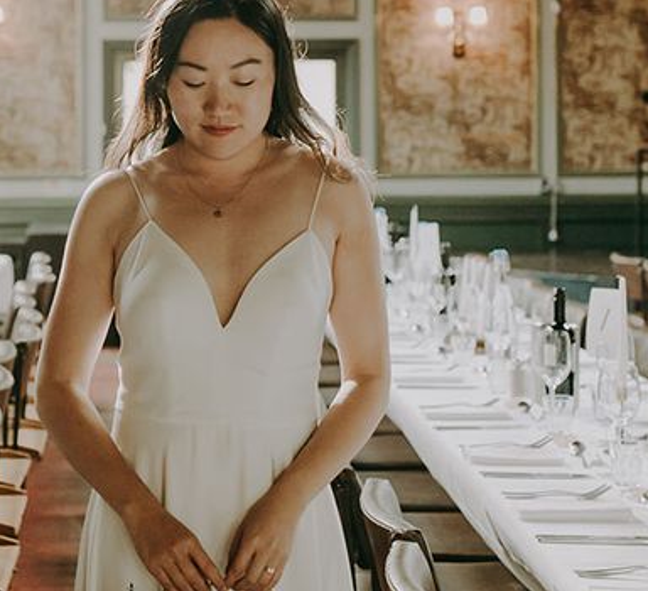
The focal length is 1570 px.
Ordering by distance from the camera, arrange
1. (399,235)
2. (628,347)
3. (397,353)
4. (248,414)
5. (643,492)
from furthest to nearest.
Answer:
(399,235), (397,353), (628,347), (643,492), (248,414)

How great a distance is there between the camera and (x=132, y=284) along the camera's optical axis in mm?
2165

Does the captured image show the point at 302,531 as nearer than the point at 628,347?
Yes

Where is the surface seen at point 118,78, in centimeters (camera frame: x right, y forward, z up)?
(-164, 1254, 174)

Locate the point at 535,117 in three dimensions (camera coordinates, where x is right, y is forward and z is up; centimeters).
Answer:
(171, 1296, 144)

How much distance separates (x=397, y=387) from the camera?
192 inches

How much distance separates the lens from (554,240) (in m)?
12.9

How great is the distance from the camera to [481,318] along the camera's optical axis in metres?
5.90

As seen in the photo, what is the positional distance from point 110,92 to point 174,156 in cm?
1045

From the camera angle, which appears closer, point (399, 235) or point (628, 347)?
point (628, 347)

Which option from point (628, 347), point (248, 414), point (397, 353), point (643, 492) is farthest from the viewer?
point (397, 353)

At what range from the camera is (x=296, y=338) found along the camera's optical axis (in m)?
2.17

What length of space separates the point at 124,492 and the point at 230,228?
1.30ft

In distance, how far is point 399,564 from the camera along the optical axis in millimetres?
2534

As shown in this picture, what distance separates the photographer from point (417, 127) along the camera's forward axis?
12.8 m

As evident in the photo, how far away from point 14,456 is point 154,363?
16.5 ft

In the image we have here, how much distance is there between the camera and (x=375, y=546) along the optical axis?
2.99 m

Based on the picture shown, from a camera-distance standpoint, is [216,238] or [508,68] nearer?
[216,238]

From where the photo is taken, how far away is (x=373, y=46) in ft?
41.6

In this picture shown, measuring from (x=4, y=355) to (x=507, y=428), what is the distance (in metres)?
1.92

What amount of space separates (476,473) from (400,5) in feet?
31.3

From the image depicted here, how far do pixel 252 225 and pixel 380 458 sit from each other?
2.98 metres

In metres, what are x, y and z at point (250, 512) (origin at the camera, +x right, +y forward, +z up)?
(-0.10, 2.12, -0.29)
